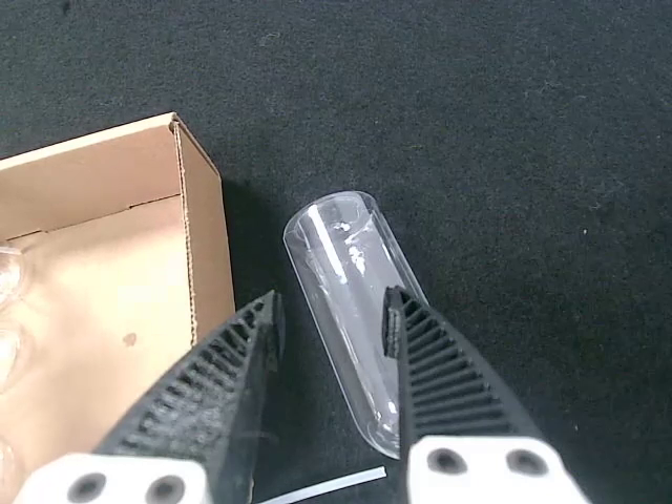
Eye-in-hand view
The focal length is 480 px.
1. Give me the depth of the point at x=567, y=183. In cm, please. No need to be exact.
20 centimeters.
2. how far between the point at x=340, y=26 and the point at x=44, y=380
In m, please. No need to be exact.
0.24 meters.
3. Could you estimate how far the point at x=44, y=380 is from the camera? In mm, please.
225 millimeters.
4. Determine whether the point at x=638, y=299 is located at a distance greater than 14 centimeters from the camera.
Yes.
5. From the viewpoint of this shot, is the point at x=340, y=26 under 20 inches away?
Yes.
